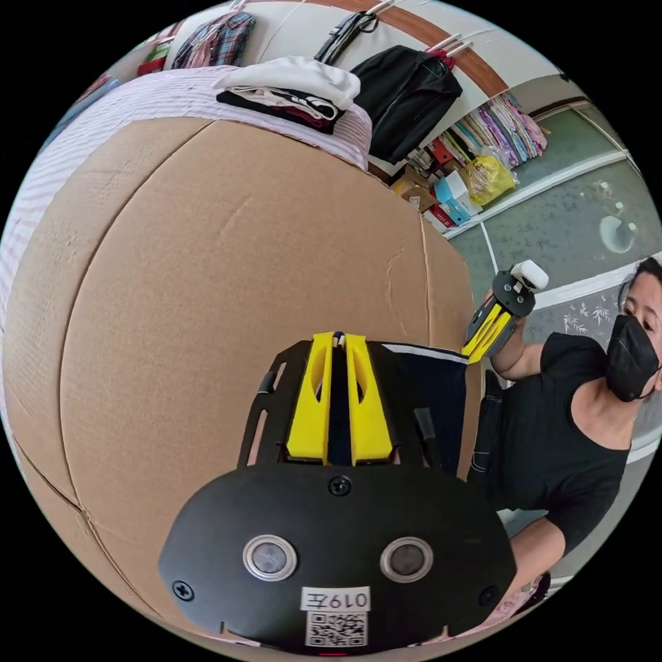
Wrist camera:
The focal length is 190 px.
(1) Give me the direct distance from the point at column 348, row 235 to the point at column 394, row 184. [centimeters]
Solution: 248.6
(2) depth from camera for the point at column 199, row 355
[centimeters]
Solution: 24.7
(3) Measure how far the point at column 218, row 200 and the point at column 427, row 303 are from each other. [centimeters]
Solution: 57.6
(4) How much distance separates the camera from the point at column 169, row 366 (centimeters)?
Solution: 22.1
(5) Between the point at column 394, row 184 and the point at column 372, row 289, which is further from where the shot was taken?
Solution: point at column 394, row 184
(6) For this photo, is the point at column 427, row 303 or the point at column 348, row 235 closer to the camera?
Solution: point at column 348, row 235
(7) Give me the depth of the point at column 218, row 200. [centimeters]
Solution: 28.6
